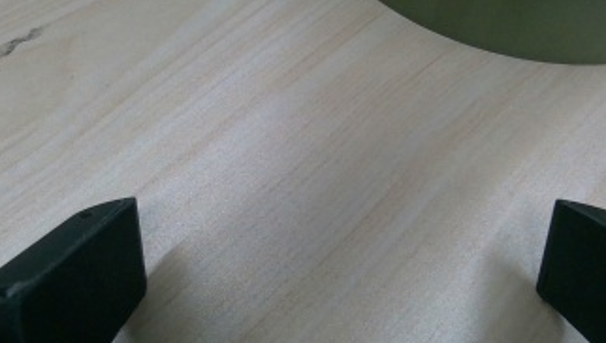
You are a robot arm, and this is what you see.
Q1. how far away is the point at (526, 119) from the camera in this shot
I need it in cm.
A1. 11.8 cm

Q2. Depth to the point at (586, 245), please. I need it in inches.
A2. 2.9 in

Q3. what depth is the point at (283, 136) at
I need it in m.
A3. 0.115 m

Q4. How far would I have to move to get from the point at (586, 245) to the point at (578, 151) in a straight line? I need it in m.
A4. 0.050 m

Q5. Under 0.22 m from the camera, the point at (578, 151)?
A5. yep

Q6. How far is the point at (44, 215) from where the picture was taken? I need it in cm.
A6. 10.3 cm

